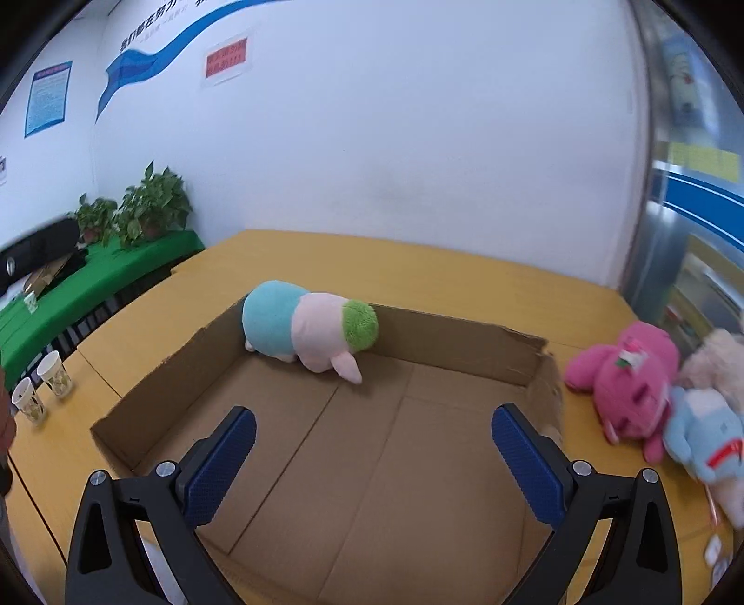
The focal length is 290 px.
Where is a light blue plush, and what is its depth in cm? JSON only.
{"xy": [269, 307], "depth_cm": 34.0}
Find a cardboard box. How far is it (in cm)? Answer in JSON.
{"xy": [375, 492], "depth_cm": 24.4}
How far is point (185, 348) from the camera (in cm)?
29.0
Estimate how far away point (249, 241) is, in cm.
85.1
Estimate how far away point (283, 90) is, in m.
0.65
